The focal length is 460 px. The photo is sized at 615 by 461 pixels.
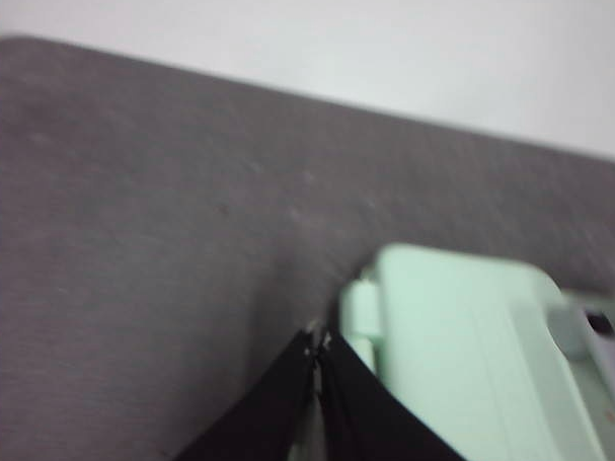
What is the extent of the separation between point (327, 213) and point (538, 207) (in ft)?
1.024

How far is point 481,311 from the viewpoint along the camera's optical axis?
1.158ft

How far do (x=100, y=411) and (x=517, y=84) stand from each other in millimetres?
681

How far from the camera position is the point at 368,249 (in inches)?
19.64

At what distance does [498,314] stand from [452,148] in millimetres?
389

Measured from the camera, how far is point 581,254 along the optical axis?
22.74 inches

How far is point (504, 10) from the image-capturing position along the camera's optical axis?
0.612m

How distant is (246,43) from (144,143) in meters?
0.221

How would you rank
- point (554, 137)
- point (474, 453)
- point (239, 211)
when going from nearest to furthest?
point (474, 453) → point (239, 211) → point (554, 137)

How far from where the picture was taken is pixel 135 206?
1.537 ft

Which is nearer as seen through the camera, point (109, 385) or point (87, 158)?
point (109, 385)

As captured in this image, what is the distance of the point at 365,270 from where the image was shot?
18.81 inches

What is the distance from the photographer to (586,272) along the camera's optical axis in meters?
0.557

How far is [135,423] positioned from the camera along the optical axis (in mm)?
330

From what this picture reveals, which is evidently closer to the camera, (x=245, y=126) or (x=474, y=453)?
(x=474, y=453)

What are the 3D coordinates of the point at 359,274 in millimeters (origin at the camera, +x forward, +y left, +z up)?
(472, -53, -45)

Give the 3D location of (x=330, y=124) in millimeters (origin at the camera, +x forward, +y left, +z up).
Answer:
(660, -34, 153)

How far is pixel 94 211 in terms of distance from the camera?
0.453 meters

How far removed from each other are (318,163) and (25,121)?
335mm

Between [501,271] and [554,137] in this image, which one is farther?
[554,137]

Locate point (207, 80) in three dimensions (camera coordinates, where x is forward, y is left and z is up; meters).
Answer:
(0.666, 0.144, 0.216)

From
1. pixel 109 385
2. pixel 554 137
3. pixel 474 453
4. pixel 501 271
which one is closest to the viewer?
pixel 474 453

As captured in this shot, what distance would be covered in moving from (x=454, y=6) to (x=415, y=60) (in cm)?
8.4
